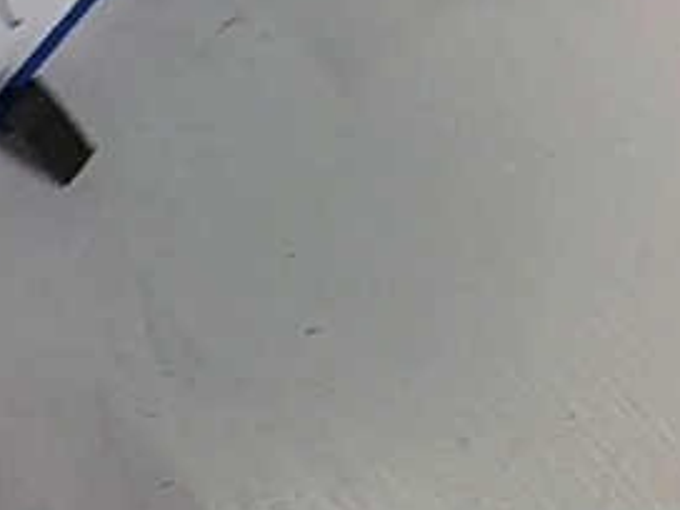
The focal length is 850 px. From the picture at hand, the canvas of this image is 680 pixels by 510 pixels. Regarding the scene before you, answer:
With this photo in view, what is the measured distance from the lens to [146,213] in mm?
229

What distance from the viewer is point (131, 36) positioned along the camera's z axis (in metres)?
0.242

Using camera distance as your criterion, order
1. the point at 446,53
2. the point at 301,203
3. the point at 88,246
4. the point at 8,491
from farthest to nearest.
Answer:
the point at 446,53 → the point at 301,203 → the point at 88,246 → the point at 8,491

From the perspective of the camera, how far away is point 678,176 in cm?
28.3

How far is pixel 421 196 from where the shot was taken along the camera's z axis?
0.253 meters

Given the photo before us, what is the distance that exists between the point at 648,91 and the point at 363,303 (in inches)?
5.39

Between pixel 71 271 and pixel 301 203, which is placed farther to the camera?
pixel 301 203

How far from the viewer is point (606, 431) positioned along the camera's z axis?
0.248 m

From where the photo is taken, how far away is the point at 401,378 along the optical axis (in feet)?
0.774

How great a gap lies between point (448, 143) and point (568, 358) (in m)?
0.076

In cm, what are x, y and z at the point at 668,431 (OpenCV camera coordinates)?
(10.4, 5.8, 25.4)

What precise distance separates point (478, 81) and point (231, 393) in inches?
5.05

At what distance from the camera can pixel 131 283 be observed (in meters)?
0.223

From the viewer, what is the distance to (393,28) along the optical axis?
0.267 m

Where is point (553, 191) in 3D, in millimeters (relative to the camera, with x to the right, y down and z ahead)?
(68, -20, 267)

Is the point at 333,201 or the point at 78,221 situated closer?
the point at 78,221

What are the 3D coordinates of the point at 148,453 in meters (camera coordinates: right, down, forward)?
(-0.049, 0.052, 0.212)

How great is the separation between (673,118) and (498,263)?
0.096 meters

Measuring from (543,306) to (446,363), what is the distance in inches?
1.47

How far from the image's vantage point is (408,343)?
0.785ft

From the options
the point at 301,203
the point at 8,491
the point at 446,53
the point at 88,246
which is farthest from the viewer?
the point at 446,53

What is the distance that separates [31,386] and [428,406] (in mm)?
108
